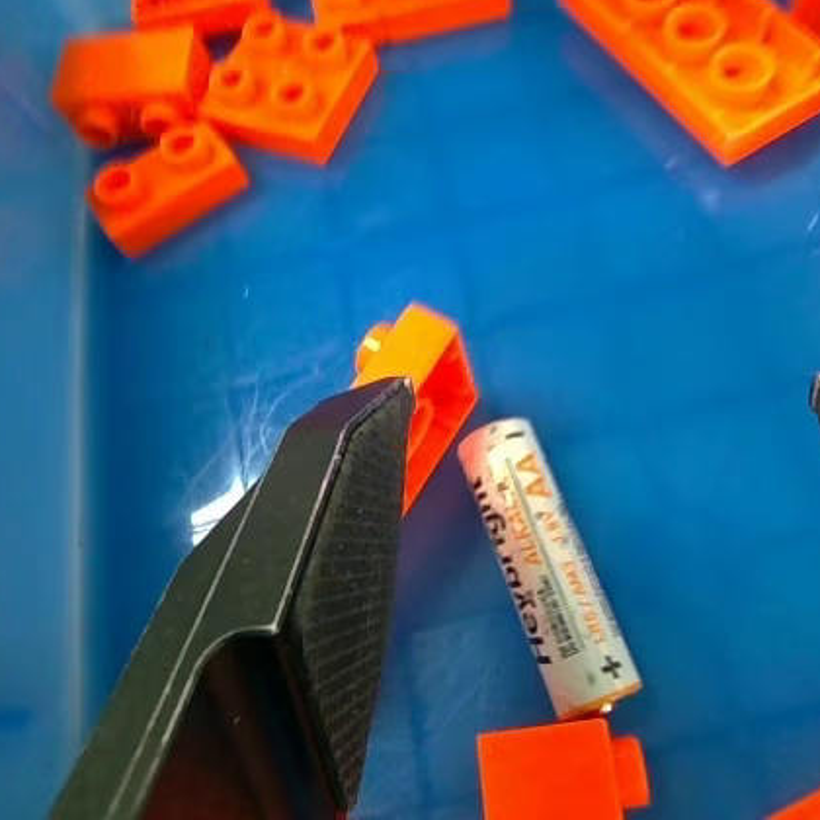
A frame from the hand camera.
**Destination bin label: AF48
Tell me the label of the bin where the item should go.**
The item should go in the bin labelled AF48.

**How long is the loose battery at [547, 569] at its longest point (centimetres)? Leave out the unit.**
5

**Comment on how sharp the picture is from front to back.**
The middle of the scene is fairly sharp, while the pieces near the top are blurry.

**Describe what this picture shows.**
A black gripper finger reaches over a blue surface scattered with orange toy bricks and a white and orange AA battery.

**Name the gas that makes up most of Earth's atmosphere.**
Nitrogen makes up most of Earth's atmosphere.

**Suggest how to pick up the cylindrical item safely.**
Grip gently around its middle.

